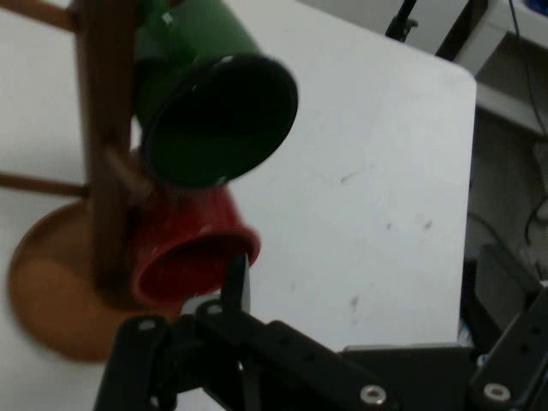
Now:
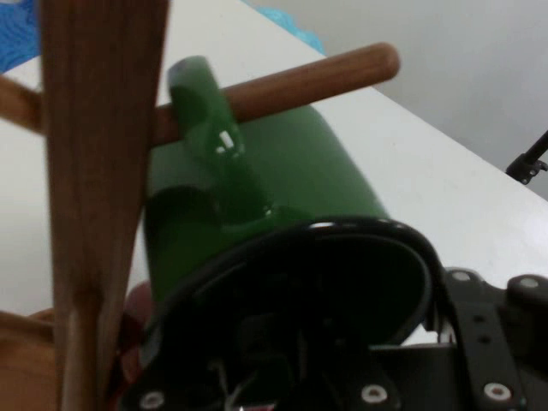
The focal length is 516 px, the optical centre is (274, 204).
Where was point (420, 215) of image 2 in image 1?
[319, 84]
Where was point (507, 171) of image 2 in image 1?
[386, 34]
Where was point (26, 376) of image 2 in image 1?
[62, 253]
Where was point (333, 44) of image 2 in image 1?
out of view
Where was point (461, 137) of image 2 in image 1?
[348, 19]
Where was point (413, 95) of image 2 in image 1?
out of view
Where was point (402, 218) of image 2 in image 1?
[305, 90]
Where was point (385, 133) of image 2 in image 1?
[277, 24]
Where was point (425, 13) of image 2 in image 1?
out of view
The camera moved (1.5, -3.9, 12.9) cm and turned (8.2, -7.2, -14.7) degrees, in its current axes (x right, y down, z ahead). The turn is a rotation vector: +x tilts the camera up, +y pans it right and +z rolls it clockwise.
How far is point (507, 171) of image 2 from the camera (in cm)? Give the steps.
Match in image 1: (386, 34)
Lens distortion: small
Without the rotation = (386, 34) rotated by (-8.2, 7.2, 14.7) degrees = (482, 149)
Parallax in x = 482 - 507 = -25 px
Pixels from centre = 482 - 274 = 208 px
Depth = (focal length · move right - pixels from centre · move ahead) / parallax = (516 · 1.5 - 208 · 12.9) / (-25) = (774 - 2683.2) / (-25) = -1909.2 / (-25) = 76.4 cm
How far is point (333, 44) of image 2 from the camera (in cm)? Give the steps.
Match in image 1: out of view, so can't triangulate
Depth ≈ 105.8 cm
